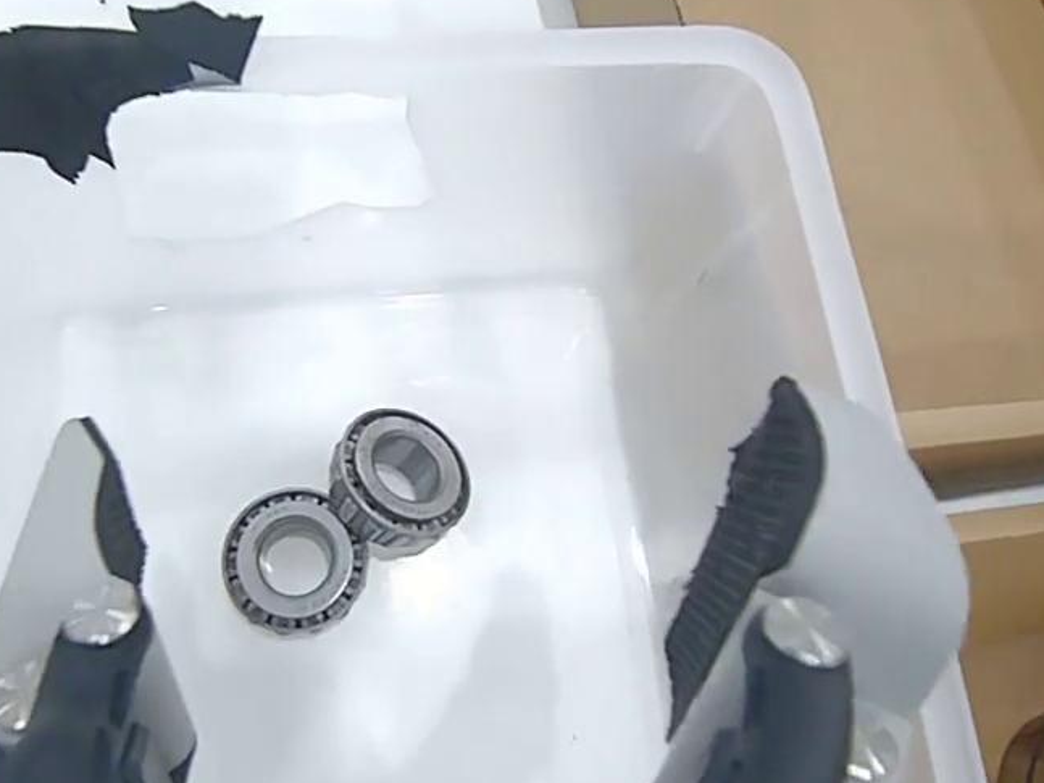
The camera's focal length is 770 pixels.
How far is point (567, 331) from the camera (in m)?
0.241
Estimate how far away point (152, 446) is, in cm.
22.5
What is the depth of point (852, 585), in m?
0.083
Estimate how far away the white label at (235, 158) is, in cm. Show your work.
Physical size ≈ 6.9 cm
Endpoints: (117, 178), (410, 129)
Size in pixels = √((410 − 117)² + (178 − 129)²) = 297 px
Depth = focal length × physical size / size in pixels = 770 × 6.9 / 297 = 17.9 cm
